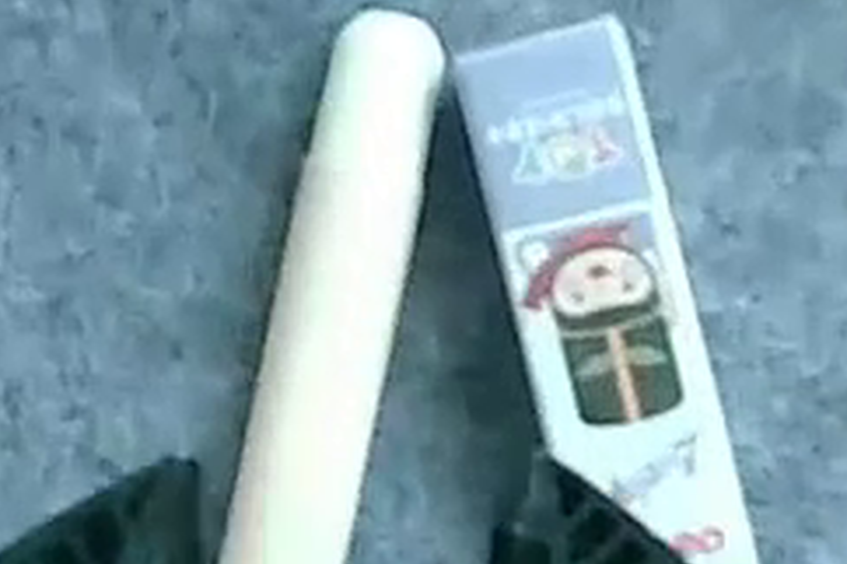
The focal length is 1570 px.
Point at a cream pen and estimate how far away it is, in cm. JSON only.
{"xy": [285, 376], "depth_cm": 15.7}
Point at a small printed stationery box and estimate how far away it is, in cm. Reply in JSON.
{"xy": [600, 285], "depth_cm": 14.6}
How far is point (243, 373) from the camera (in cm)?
16.6
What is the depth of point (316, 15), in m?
0.167
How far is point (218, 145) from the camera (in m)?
0.168
